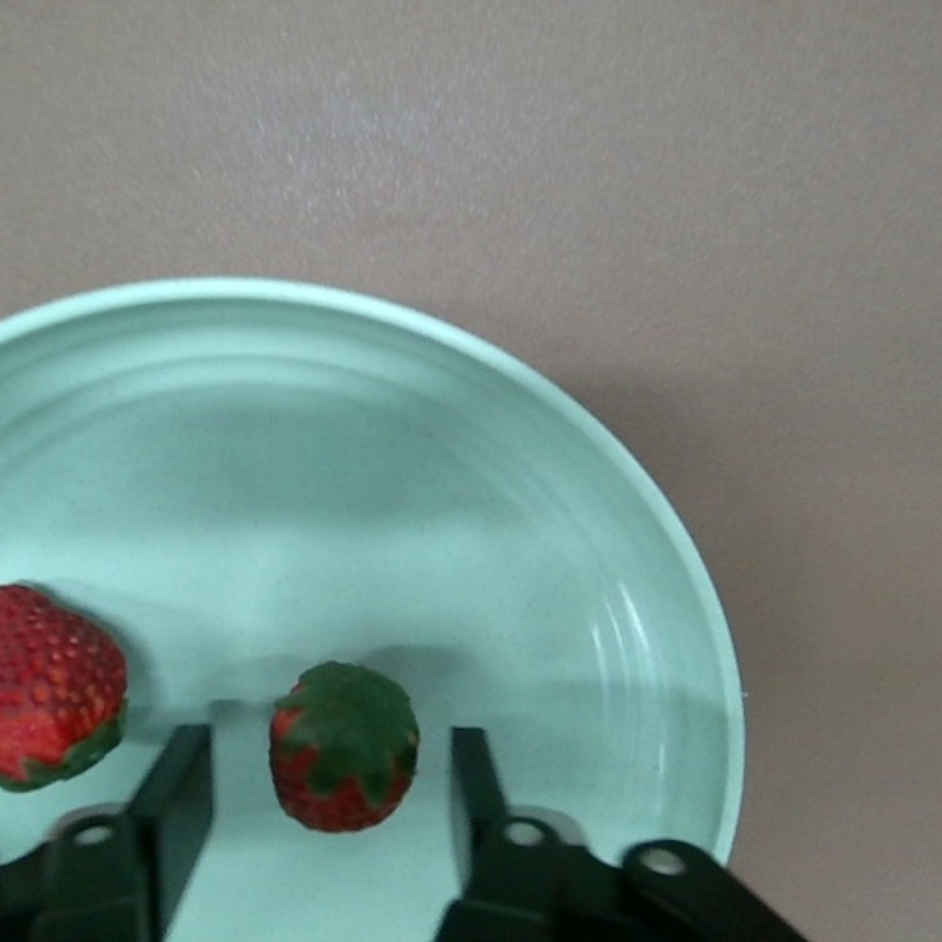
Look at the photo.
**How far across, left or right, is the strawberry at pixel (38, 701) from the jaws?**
5.1 centimeters left.

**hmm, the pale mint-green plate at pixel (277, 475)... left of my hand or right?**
Left.

